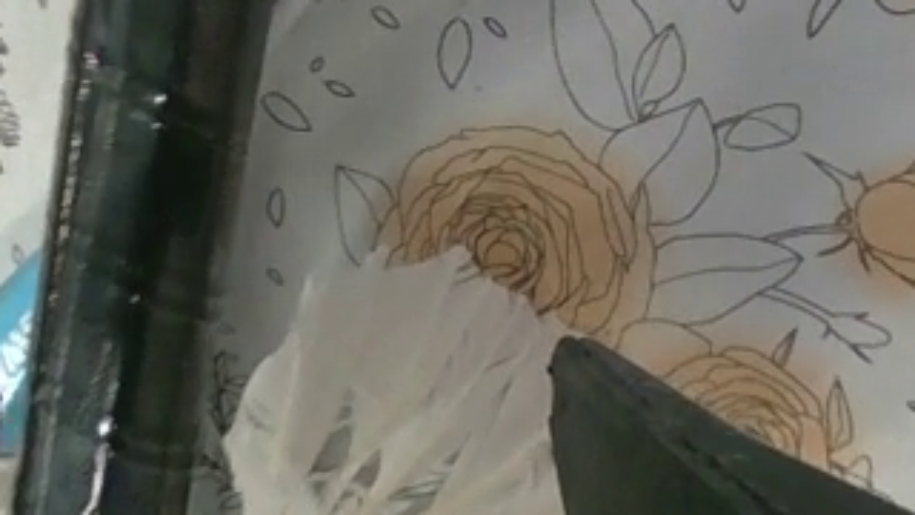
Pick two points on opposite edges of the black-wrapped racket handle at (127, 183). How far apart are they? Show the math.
True span ≈ 2.3 cm
Edge pixels: (57, 173), (227, 198)
Span in pixels = √((227 − 57)² + (198 − 173)²) = 172 px
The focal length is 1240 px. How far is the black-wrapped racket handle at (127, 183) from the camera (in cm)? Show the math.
Depth = focal length × true span / span in pixels = 1240 × 2.3 / 172 = 16.6 cm
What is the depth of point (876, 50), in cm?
15.9
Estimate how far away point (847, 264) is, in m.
0.166
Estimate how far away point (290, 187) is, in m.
0.192
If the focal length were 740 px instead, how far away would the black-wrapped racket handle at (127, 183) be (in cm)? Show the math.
Depth = focal length × true span / span in pixels = 740 × 2.3 / 172 = 9.9 cm
